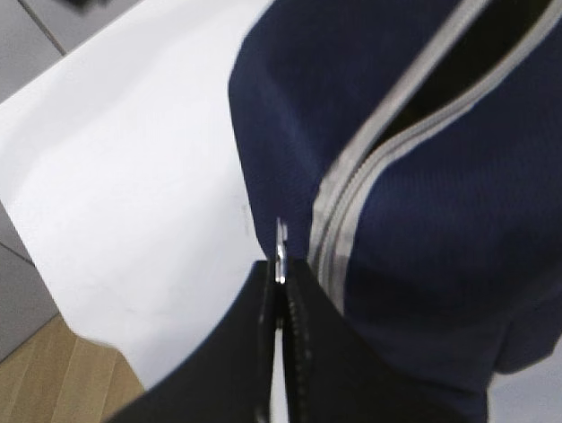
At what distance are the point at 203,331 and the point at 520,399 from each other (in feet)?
0.692

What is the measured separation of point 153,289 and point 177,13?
0.451 meters

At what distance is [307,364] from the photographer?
0.072m

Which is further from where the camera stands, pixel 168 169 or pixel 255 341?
pixel 168 169

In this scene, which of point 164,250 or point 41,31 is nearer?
point 164,250

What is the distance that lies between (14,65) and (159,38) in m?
0.484

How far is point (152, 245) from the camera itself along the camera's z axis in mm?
402

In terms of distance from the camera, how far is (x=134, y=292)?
37.8cm

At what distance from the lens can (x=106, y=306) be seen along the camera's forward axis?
379 mm

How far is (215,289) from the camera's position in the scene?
0.354 meters

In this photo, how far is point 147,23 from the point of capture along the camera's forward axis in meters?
0.656

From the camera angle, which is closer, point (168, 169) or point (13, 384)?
point (168, 169)

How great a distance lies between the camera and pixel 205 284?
0.360 meters

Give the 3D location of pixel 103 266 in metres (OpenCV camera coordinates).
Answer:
(-0.162, 0.050, 0.407)

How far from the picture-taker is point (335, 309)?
0.298 ft

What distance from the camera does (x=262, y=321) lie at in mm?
86

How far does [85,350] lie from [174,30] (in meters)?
1.151

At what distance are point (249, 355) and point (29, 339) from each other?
1.709 meters

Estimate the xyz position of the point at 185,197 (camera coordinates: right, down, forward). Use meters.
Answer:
(-0.093, -0.014, 0.428)

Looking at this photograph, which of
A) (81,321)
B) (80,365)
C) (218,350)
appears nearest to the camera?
(218,350)

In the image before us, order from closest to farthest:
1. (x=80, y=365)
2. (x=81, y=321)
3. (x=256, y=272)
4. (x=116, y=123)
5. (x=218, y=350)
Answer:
1. (x=218, y=350)
2. (x=256, y=272)
3. (x=81, y=321)
4. (x=116, y=123)
5. (x=80, y=365)

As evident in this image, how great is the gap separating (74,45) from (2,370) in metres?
1.116

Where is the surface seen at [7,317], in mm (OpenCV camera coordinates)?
(-859, 332, 1408)
